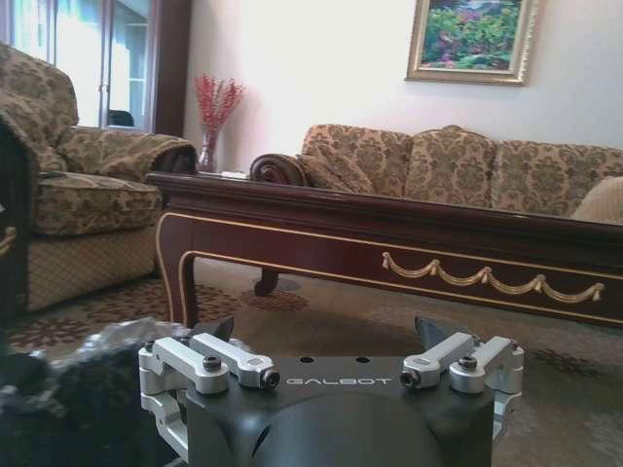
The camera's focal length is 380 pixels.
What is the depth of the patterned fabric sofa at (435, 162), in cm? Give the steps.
Real size: about 183.9 cm
Edge pixels: (303, 147), (599, 182)
Size in pixels = sqrt((599 - 303)^2 + (182 - 147)^2) = 298 px
Distance from the camera = focal length * real size / size in pixels = 380 * 183.9 / 298 = 234.5 cm
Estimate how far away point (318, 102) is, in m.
2.949
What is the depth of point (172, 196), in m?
0.989
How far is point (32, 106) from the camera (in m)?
1.591
